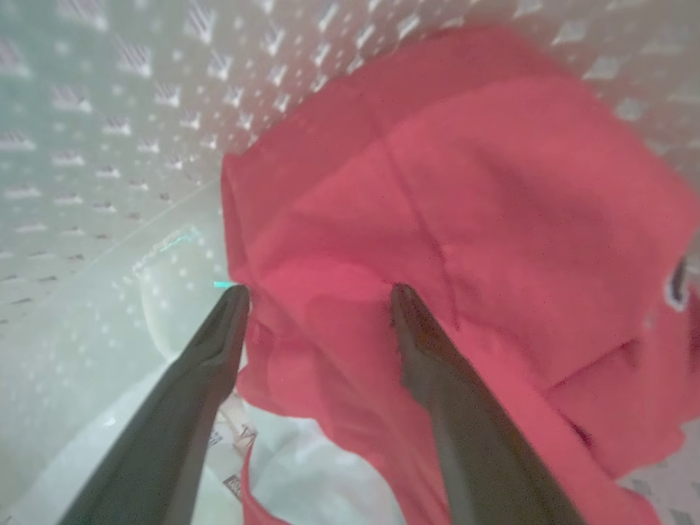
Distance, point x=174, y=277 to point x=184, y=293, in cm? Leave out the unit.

0.8

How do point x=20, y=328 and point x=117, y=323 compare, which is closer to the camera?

point x=20, y=328

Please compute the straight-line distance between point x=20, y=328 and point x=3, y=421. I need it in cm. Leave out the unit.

5.0

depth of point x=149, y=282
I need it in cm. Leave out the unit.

14.8

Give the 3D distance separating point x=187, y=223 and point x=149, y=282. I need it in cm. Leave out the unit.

3.1

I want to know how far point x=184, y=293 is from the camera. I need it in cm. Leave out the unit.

15.4

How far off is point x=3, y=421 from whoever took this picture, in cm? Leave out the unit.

13.8

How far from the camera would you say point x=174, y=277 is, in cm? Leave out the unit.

15.1

